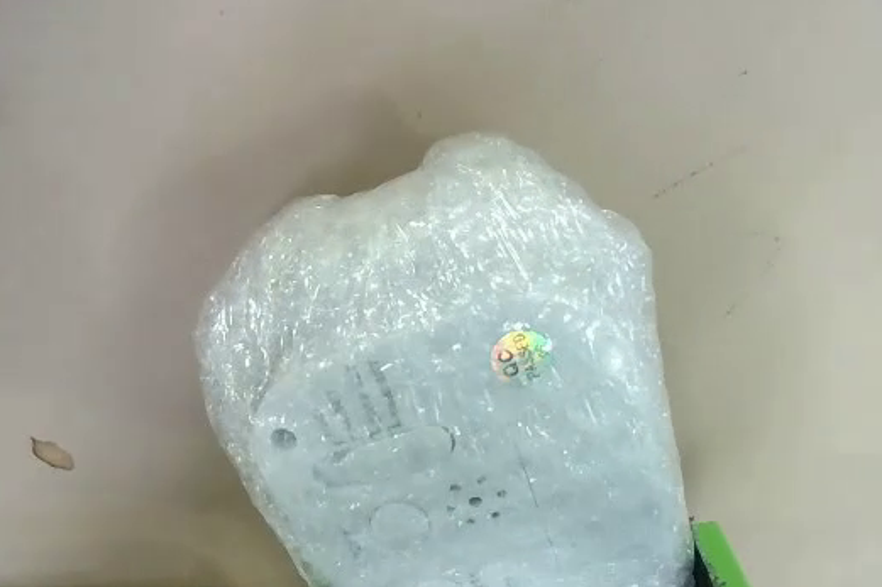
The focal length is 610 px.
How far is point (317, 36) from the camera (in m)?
0.12
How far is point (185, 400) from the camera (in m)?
0.15
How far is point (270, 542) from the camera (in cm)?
17.6
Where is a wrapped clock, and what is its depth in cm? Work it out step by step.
Pixel: (451, 457)
Opposite edges: (246, 485), (670, 423)
Apparent span = sqrt((670 - 246)^2 + (485 - 423)^2) = 429 px
Physical span: about 7.5 cm
Depth = focal length * physical span / apparent span = 610 * 7.5 / 429 = 10.7 cm
